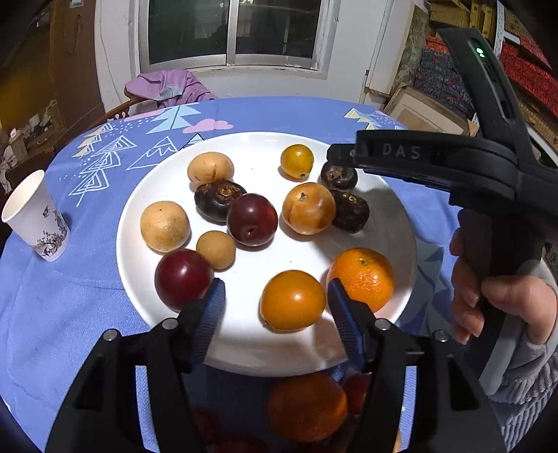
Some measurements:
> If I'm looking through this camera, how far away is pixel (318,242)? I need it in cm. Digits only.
18.3
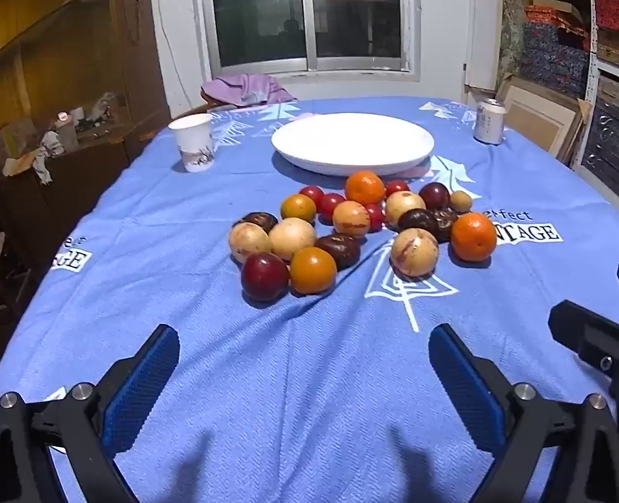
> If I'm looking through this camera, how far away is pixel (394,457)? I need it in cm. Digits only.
13.9
